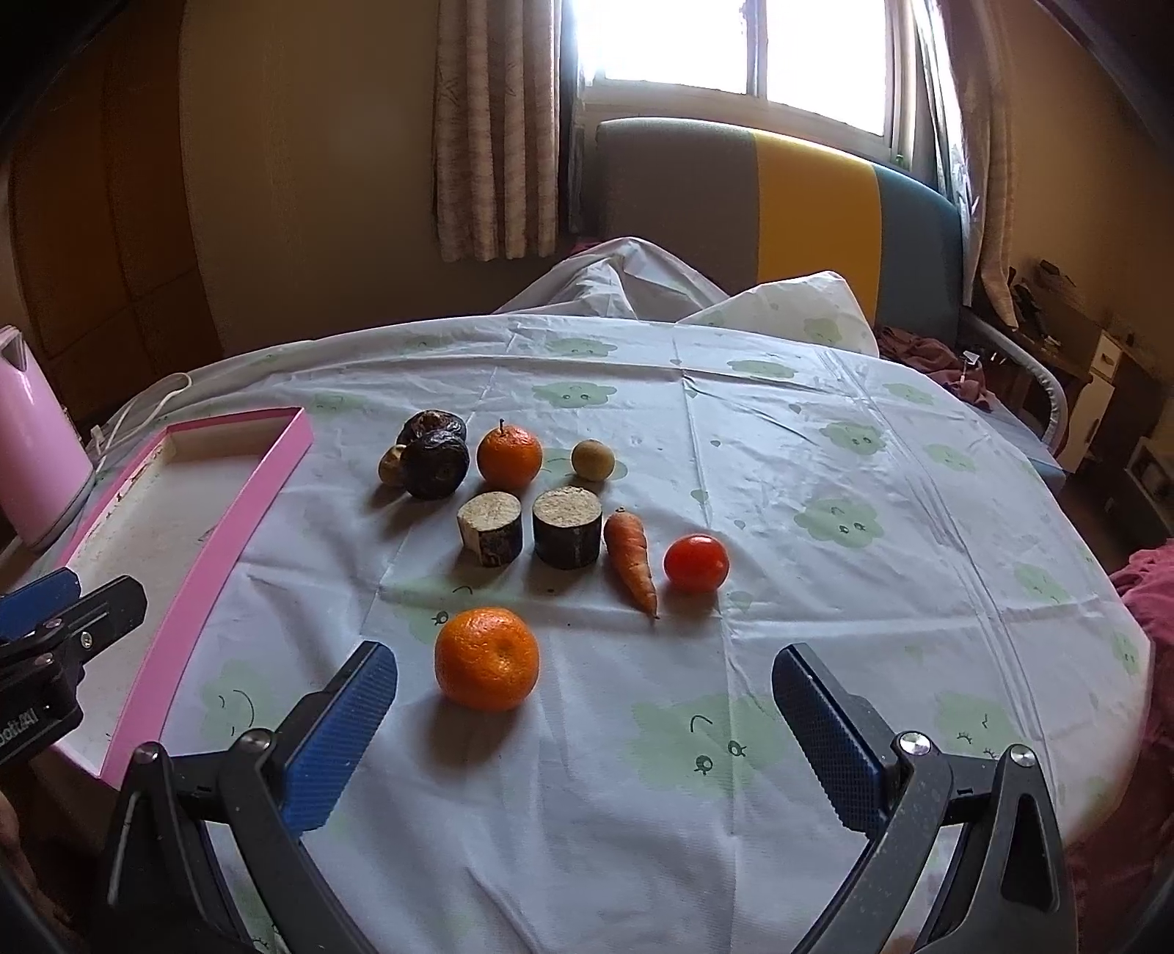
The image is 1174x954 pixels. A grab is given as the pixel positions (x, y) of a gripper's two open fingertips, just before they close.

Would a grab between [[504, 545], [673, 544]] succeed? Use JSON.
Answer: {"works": false, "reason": "blocked"}

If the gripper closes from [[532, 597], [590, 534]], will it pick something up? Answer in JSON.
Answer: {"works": false, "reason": "finger_hits_object"}

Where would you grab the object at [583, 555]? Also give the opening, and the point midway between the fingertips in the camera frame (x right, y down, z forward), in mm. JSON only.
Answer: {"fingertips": [[555, 571], [607, 513]], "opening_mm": 49, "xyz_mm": [0, 14, 229]}

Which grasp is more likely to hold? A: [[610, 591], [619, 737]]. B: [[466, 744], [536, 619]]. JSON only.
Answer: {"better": "B", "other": "misses"}

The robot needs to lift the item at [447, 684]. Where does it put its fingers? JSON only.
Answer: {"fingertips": [[415, 695], [564, 649]]}

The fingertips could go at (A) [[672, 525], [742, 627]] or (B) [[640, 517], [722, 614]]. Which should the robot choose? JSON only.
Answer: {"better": "A", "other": "blocked"}

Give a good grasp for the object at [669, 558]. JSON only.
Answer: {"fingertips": [[643, 569], [740, 578]]}

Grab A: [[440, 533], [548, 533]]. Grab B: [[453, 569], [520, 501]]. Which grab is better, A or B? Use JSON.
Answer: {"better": "B", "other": "blocked"}

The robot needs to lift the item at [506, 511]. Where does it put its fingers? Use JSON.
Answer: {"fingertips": [[465, 588], [522, 492]]}

